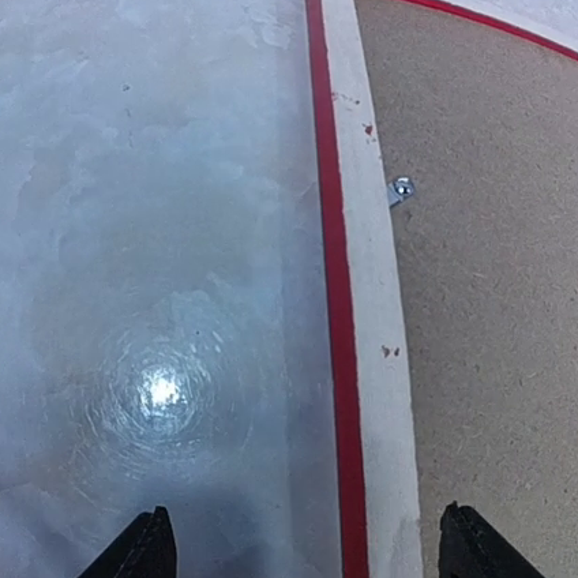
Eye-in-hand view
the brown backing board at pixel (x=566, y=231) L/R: right
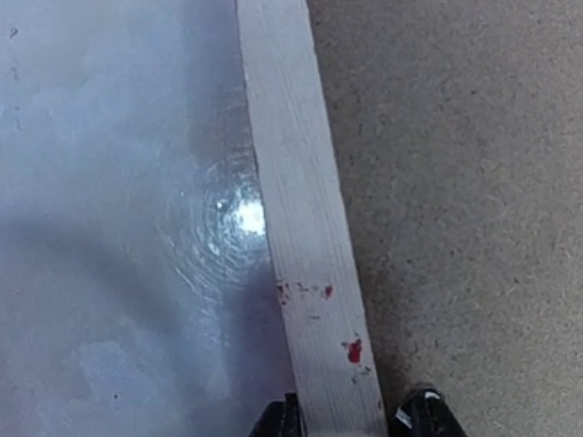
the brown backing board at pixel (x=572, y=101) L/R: right
